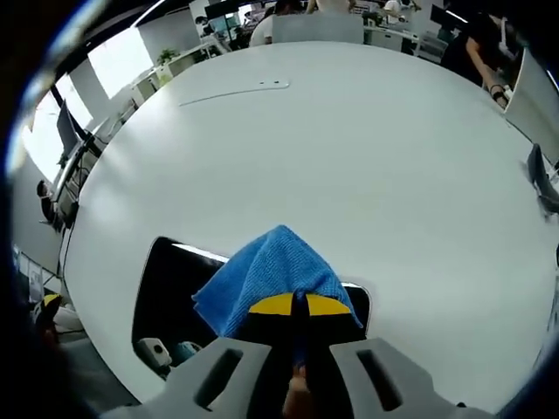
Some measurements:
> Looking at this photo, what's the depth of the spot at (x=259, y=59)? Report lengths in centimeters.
44.6 cm
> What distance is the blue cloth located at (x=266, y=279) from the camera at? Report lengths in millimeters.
109 mm
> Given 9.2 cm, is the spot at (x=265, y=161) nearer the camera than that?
no
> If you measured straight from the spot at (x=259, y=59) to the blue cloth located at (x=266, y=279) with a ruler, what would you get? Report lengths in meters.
0.650 m
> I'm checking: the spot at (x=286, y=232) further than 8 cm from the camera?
yes
